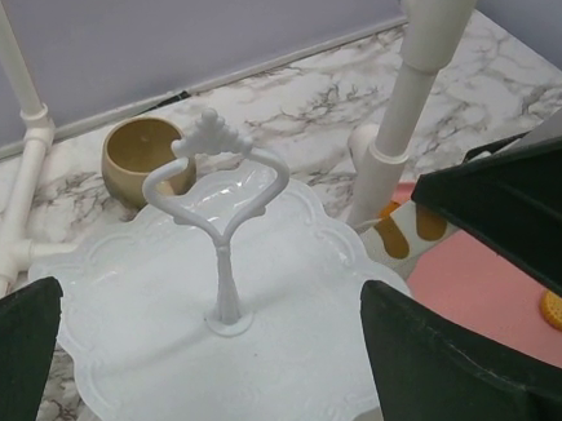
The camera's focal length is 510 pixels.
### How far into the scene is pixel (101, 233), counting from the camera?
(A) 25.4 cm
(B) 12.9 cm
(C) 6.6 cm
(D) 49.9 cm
A

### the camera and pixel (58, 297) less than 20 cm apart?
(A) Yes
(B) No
A

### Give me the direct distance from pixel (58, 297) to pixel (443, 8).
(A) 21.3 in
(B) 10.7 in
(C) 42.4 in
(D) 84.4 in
B

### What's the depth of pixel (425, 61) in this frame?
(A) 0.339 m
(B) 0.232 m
A

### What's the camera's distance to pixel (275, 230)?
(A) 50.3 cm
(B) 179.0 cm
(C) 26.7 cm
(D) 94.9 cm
C

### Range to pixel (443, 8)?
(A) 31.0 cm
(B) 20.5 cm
A

